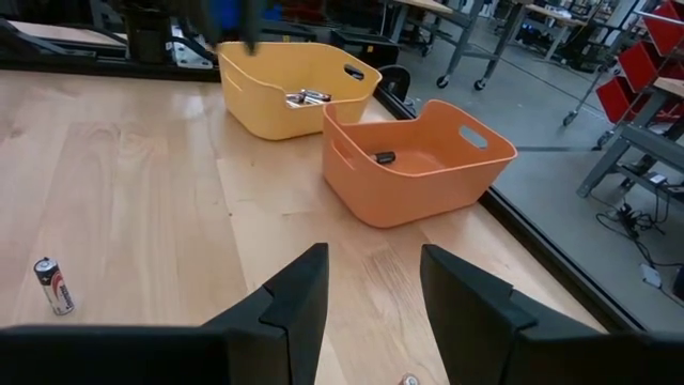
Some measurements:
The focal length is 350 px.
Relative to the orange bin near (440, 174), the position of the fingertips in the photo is lower.
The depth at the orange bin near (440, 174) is 0.319 meters.
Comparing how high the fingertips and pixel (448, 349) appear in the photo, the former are higher.
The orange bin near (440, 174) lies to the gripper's right.
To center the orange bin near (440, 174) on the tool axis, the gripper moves 0.077 meters to the right and 0.040 meters down.
